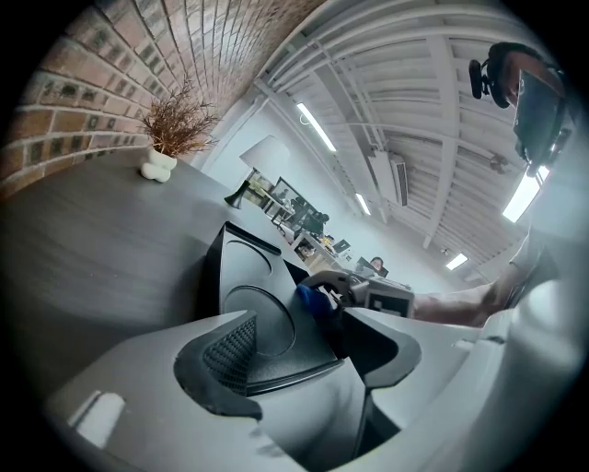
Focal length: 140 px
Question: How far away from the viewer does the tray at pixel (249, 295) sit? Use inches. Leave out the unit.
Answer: 6.0

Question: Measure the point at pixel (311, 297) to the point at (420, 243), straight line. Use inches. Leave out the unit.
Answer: 199.9

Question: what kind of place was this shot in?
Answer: It's an indoor office or workshop-type room with a brick wall and a white beamed ceiling.

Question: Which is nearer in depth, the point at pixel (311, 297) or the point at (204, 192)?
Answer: point at pixel (311, 297)

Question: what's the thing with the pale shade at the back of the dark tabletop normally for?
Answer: It's a lamp, used for lighting up the area around it.

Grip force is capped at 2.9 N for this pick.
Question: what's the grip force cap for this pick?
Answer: 2.9 N

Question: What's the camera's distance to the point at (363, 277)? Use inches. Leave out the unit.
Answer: 7.5

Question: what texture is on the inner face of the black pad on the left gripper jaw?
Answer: It has a fine grid of small raised bumps.

